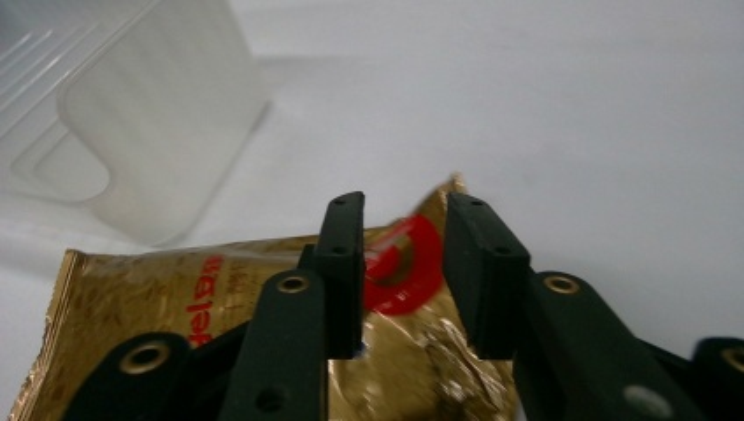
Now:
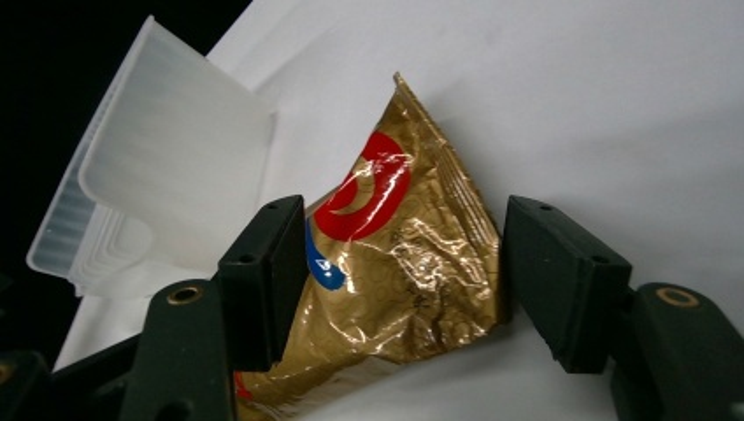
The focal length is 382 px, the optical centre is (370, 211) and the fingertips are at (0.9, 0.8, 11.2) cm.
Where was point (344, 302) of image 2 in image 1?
[360, 374]
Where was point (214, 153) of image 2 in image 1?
[203, 119]
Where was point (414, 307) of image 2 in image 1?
[436, 408]
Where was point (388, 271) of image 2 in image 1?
[413, 360]
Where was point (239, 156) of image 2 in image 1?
[222, 132]
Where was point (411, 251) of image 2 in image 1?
[439, 351]
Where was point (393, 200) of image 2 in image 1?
[426, 292]
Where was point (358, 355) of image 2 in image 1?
out of view
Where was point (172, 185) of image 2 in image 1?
[150, 134]
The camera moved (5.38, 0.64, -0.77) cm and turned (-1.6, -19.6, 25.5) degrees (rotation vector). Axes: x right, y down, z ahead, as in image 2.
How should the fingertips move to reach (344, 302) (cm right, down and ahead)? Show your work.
Match in image 1: (360, 374)
Lens distortion: small
Corrected for the turn = (360, 374) rotated by (1.6, 19.6, -25.5) degrees = (566, 332)
Disparity in x = 566 - 344 = 222 px
Pixels from centre = 566 - 370 = 196 px
Depth = (focal length * move right - pixels from centre * move ahead) / disparity = (382 * 5.38 - 196 * (-0.77)) / 222 = (2055.16 - (-150.92)) / 222 = 2206.08 / 222 = 9.9 cm
Right of the camera = (x - centre x) * depth / focal length = (344 - 370) * 9.9 / 382 = -0.7 cm
Down from the camera = (y - centre y) * depth / focal length = (302 - 211) * 9.9 / 382 = 2.4 cm
From the fingertips = (right, down, depth) - fingertips = (-0.7, 2.4, 9.9) - (0.9, 0.8, 11.2) = (-1.6, 1.6, -1.3) cm
If I closed now, would that point be between the fingertips? maybe
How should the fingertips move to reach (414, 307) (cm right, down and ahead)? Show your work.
Match in image 1: (436, 408)
Lens distortion: small
Corrected for the turn = (436, 408) rotated by (1.6, 19.6, -25.5) degrees = (674, 341)
Disparity in x = 674 - 414 = 260 px
Pixels from centre = 674 - 370 = 304 px
Depth = (focal length * move right - pixels from centre * move ahead) / disparity = (382 * 5.38 - 304 * (-0.77)) / 260 = (2055.16 - (-234.08)) / 260 = 2289.24 / 260 = 8.8 cm
Right of the camera = (x - centre x) * depth / focal length = (414 - 370) * 8.8 / 382 = 1.0 cm
Down from the camera = (y - centre y) * depth / focal length = (307 - 211) * 8.8 / 382 = 2.2 cm
From the fingertips = (right, down, depth) - fingertips = (1.0, 2.2, 8.8) - (0.9, 0.8, 11.2) = (0.1, 1.4, -2.4) cm
If I closed now, would that point be between the fingertips? maybe
